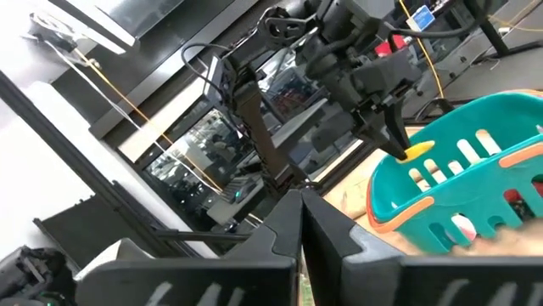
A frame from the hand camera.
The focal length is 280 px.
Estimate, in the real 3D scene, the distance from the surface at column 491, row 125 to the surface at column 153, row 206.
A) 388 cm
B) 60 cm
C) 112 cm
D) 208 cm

A)

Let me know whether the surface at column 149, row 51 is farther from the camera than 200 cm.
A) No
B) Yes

B)

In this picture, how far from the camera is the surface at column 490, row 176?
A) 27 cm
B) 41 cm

A)

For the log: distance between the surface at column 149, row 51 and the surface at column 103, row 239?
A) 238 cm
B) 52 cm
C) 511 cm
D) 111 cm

A)

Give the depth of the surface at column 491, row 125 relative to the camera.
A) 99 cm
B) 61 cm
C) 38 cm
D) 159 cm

C)

